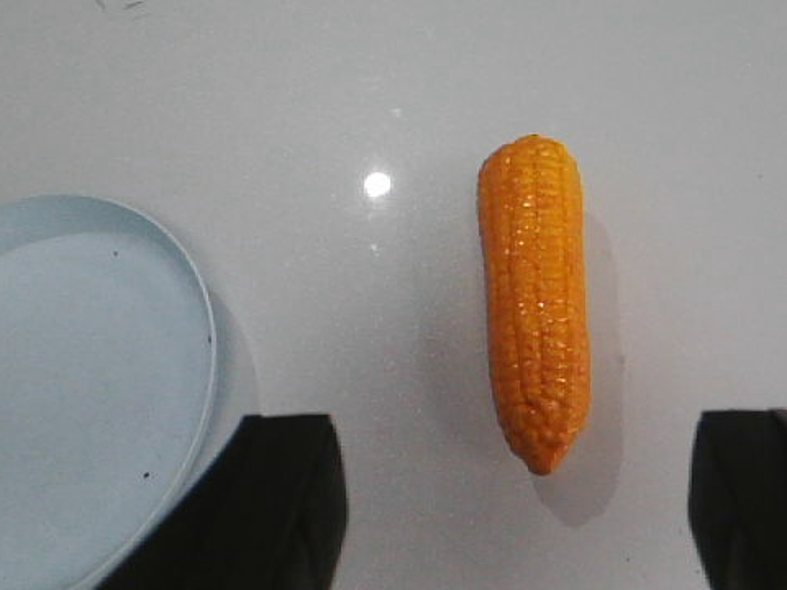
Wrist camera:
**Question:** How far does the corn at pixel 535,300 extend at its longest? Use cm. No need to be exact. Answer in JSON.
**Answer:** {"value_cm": 13}

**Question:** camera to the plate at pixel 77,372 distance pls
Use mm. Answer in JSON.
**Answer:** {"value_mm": 360}

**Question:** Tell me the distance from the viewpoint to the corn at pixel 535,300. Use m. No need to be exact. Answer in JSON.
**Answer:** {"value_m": 0.31}

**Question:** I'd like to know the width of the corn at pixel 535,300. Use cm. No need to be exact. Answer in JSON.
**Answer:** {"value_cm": 4}

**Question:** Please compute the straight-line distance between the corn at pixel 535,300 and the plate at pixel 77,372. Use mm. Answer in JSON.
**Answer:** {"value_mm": 210}

